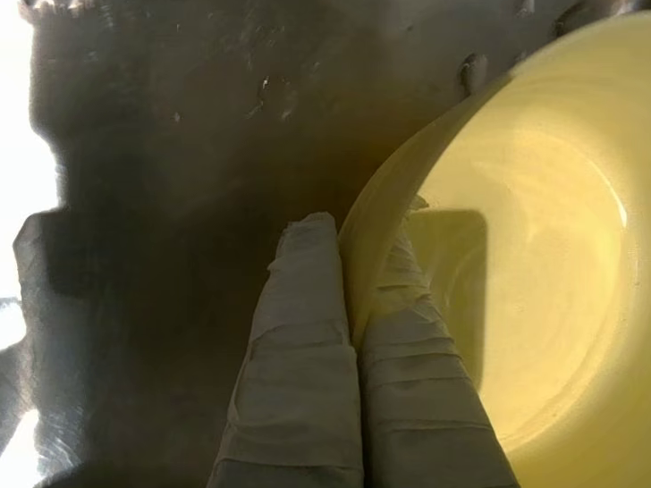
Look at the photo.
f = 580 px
[request] Which is farther from the spot the photo was taken from, the surface at (x=620, y=359) or the surface at (x=61, y=331)?
[reply] The surface at (x=620, y=359) is deeper.
[request] How far away does the pale yellow bowl at (x=614, y=287) sit from the point where this was shot (inches)?
[reply] Around 7.1 inches.
[request] Figure out whether the surface at (x=602, y=157) or the surface at (x=12, y=363) is nearer the camera.
[reply] The surface at (x=12, y=363) is the nearer one.
[request] How far does the camera sit from the surface at (x=559, y=276) (inches)?
[reply] That's 6.8 inches.
[request] How far apart are the surface at (x=61, y=331) and the pale yellow bowl at (x=614, y=287) in real space, point to point (inches)?
[reply] 6.3 inches
[request] Please determine how far apart the surface at (x=12, y=363) and the surface at (x=620, y=359) are. I need it in inches.
[reply] It comes to 7.0 inches.
